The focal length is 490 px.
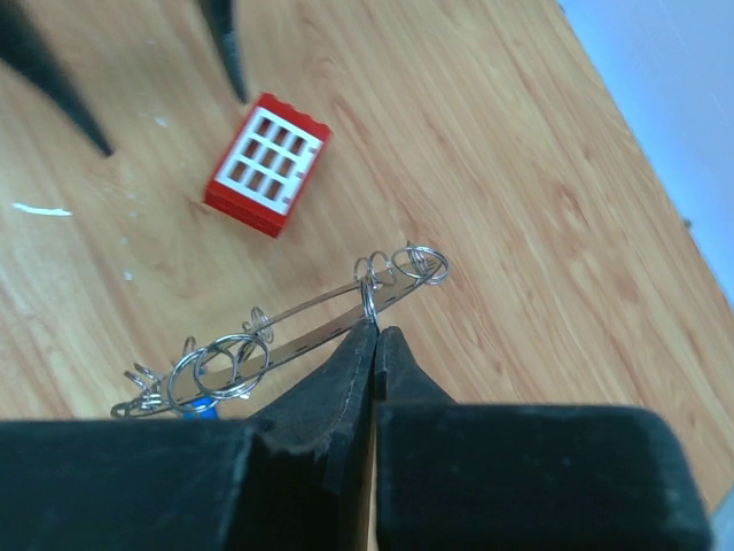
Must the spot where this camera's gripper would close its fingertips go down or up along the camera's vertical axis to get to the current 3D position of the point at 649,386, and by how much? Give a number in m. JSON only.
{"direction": "down", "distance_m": 0.101}

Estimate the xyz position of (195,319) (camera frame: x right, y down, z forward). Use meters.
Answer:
(-0.126, 0.033, 0.372)

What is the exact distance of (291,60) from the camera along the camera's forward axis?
1.470ft

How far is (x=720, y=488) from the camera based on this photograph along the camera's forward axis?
50.7 cm

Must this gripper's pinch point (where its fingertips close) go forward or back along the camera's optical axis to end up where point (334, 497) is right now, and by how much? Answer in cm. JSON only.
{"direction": "back", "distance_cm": 8.8}

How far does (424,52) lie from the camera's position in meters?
0.502

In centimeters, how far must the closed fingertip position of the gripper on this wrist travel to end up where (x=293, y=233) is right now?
27.5

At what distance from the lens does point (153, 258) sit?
0.371 metres

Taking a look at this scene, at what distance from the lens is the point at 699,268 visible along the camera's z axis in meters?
0.572

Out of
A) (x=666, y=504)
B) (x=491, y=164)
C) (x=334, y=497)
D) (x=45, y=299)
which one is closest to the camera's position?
(x=666, y=504)

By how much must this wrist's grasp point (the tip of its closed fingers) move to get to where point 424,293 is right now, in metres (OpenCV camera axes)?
(0.049, -0.001, 0.291)

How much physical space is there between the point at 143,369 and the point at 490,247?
31.6cm

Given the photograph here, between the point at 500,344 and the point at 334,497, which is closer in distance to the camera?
the point at 334,497

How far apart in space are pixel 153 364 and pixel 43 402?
0.221ft

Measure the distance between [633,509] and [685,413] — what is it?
1.979 feet

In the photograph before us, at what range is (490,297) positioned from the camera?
46.2 centimetres

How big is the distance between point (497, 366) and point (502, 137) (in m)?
0.240

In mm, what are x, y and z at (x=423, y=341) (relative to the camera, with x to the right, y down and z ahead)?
(50, 58, 429)

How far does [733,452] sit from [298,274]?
0.522 m

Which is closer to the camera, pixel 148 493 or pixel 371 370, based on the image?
pixel 148 493

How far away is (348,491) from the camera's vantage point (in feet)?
0.236

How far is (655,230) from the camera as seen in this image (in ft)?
1.840

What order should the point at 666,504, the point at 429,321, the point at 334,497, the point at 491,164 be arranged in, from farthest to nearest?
the point at 491,164
the point at 429,321
the point at 334,497
the point at 666,504

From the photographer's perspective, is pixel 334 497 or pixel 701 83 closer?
pixel 334 497

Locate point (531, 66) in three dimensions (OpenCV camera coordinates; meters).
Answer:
(0.190, -0.241, 0.551)

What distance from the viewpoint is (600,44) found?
585mm

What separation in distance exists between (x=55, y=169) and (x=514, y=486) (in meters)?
0.415
